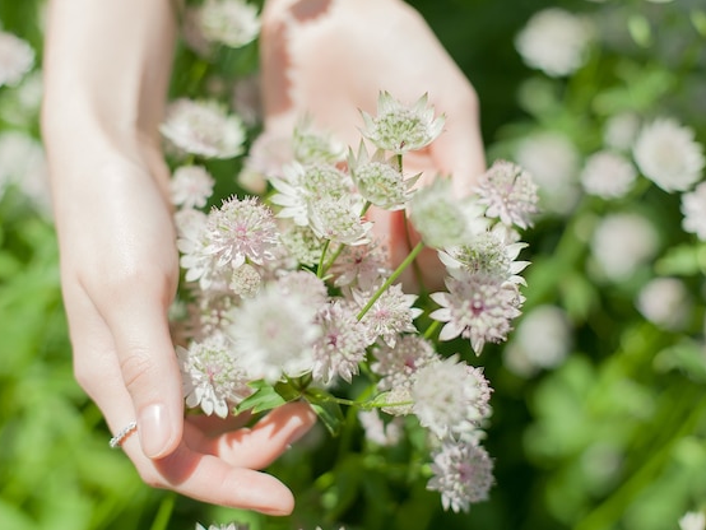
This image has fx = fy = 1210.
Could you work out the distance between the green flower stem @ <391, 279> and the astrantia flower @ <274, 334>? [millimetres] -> Between the green flower stem @ <391, 279> and the astrantia flower @ <274, 334>, the distance is 51 millimetres.
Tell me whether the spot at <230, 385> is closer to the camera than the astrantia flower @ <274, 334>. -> no
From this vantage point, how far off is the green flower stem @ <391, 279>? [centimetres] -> From where the picture was taken, the green flower stem @ <391, 279> is about 40.7 centimetres away.
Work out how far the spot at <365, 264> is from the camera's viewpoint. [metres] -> The spot at <365, 264> lies at roughly 0.438 metres from the camera.
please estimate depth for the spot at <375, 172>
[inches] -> The camera sees the spot at <375, 172> at a depth of 16.3 inches.
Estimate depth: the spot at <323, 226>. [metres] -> The distance between the lens and the spot at <323, 226> is 0.412 metres.
